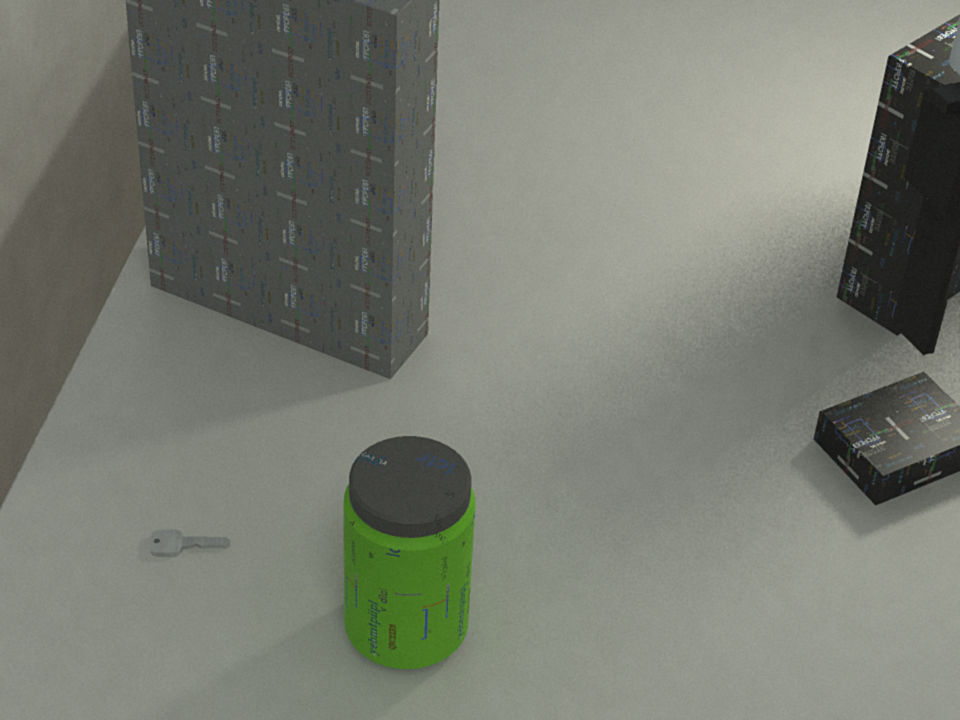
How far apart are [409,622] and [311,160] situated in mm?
312

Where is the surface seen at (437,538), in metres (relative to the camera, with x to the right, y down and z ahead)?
(-0.023, 0.099, 1.104)

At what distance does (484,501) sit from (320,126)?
0.851 ft

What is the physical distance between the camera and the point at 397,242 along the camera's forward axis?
1286 millimetres

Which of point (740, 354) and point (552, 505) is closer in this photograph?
point (552, 505)

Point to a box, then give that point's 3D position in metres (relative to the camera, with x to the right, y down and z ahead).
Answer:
[893,437], at (0.269, 0.050, 1.300)

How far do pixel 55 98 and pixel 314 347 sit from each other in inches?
15.55

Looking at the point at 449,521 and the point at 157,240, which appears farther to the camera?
the point at 157,240

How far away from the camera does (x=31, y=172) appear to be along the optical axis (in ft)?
5.237

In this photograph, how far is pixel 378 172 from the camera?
124.7 cm

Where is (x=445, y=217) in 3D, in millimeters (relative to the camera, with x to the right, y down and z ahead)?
(-26, -106, 1494)

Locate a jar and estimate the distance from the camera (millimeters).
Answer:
[408, 552], 1101 millimeters

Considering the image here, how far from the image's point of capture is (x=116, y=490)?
1273mm

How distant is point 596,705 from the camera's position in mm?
1163

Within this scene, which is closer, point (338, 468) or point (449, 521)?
point (449, 521)

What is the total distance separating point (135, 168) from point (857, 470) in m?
0.844

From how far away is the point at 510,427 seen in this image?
4.367 ft

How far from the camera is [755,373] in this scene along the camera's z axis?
138.1 cm

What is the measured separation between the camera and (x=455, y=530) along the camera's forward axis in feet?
3.640
